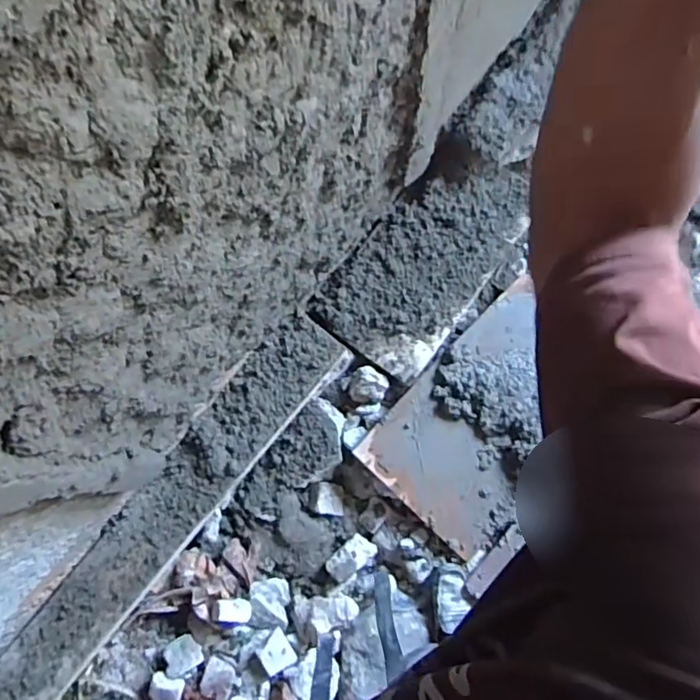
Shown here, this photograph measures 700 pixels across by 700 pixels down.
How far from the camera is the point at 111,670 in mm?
1414

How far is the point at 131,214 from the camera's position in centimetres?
58.4

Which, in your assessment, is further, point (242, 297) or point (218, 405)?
point (218, 405)

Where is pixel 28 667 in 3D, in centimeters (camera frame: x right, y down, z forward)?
(-75.7, 74.8, 131.8)

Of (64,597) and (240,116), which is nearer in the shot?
(240,116)

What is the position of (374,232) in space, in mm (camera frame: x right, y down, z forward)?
(65, -309, 1473)

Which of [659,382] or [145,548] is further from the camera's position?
[145,548]

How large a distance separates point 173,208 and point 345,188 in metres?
0.523

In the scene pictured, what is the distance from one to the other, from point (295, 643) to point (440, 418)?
2.191 feet

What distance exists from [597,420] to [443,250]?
1219mm

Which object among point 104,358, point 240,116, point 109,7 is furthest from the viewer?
point 104,358

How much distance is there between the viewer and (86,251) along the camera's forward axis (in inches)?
21.93

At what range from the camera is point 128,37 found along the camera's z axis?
43.1 centimetres

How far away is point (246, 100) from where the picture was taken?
620mm

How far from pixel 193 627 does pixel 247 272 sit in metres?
0.984

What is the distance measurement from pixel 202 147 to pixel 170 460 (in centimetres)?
94.3

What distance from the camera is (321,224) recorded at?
3.671 ft

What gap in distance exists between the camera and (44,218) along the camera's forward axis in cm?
47.5

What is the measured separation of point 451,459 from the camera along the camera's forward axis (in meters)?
1.374

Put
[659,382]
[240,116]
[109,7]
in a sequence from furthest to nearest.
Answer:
[240,116], [109,7], [659,382]

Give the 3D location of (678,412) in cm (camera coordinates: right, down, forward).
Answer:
(13.9, 2.6, 23.6)

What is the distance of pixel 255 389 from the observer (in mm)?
1389

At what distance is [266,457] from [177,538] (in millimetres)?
282
